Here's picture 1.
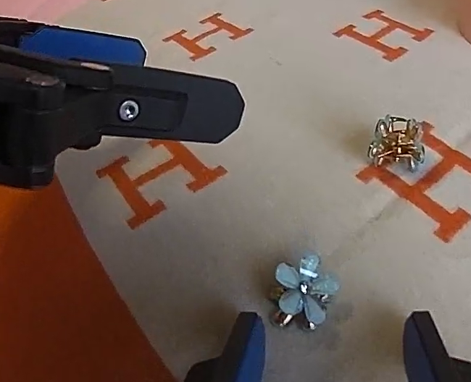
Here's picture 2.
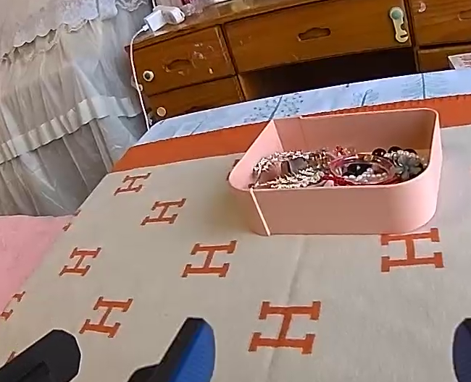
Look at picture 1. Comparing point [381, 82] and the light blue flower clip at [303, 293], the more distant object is point [381, 82].
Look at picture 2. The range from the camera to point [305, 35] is one hundred nine centimetres.
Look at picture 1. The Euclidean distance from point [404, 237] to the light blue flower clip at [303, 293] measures four centimetres.
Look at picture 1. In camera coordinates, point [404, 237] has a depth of fourteen centimetres.
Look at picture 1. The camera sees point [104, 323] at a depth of fifteen centimetres.
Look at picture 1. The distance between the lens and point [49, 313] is fifteen centimetres.
